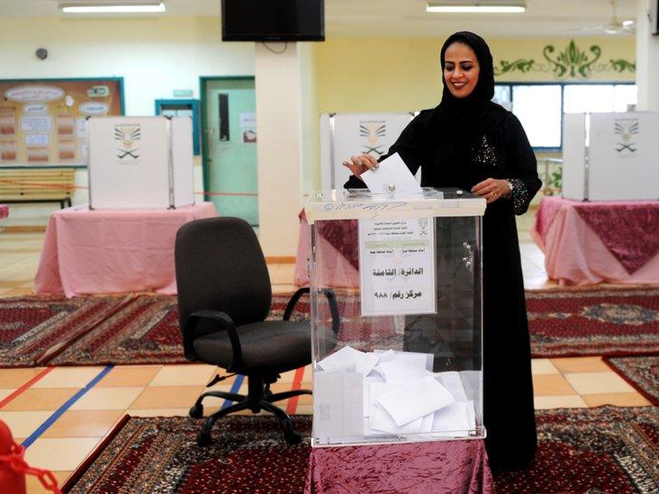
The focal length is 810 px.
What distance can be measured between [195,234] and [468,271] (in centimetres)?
169

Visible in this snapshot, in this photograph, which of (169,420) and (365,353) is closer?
(365,353)

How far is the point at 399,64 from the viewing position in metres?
12.2

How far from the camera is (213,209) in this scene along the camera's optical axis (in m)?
6.62

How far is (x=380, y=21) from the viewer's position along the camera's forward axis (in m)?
10.4

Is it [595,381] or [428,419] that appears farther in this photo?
[595,381]

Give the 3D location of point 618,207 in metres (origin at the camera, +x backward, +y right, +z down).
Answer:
(-6.03, 2.19, -0.30)

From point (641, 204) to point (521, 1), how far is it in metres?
3.76

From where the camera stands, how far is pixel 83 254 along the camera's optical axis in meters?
6.04

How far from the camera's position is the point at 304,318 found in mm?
5068

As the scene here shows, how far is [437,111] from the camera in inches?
92.9

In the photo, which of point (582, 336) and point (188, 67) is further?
point (188, 67)

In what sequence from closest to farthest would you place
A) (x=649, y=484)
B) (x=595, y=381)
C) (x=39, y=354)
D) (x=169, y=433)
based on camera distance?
(x=649, y=484) < (x=169, y=433) < (x=595, y=381) < (x=39, y=354)

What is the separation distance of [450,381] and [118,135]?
15.6ft

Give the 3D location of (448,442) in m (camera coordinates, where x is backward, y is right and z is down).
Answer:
(-1.64, 0.25, 0.40)

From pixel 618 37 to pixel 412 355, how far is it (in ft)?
37.8

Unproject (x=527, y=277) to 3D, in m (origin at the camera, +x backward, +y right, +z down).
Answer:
(-6.67, 1.65, 0.26)

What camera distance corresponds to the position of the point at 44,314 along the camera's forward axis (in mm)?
5495

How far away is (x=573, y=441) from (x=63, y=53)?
9.10 metres

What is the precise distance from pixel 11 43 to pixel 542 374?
8.83m

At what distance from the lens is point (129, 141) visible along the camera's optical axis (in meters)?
6.00

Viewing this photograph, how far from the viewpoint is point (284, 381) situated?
3.96 m

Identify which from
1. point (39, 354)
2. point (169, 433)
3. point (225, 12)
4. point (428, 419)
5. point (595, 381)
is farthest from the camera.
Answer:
point (225, 12)
